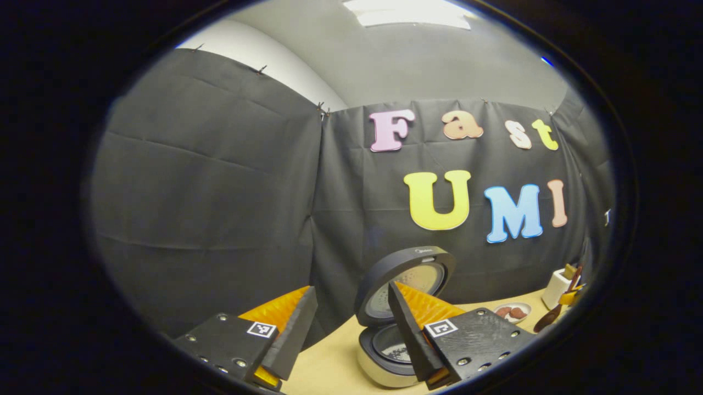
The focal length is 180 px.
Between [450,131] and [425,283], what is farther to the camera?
[450,131]

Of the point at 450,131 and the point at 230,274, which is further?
the point at 450,131

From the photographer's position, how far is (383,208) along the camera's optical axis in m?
0.902

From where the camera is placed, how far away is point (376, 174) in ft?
3.156

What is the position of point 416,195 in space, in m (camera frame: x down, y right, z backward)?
(-0.021, 0.322, -0.844)

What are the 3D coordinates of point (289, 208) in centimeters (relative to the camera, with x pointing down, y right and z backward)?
(5.5, -34.2, -90.3)

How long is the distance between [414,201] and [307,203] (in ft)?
2.001

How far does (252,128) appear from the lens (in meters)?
0.706

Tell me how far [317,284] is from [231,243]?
60.1 cm

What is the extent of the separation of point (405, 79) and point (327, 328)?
327.4 cm

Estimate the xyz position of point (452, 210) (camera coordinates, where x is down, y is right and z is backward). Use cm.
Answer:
(6.5, 48.8, -75.1)

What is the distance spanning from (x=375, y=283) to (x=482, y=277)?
74.9cm

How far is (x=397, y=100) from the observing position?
243.5 centimetres

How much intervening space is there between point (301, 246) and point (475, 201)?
978mm

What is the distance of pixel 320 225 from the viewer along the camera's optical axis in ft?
3.286

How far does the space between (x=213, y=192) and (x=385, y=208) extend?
0.812 m

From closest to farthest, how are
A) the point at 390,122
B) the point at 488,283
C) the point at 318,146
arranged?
1. the point at 488,283
2. the point at 390,122
3. the point at 318,146

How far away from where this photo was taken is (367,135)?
1.051 metres

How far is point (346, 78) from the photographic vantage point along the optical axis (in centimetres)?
200.2

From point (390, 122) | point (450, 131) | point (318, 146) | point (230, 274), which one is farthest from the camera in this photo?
point (318, 146)

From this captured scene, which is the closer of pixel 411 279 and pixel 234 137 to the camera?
pixel 411 279

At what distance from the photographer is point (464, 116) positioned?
2.700 ft

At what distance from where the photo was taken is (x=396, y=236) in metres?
0.843
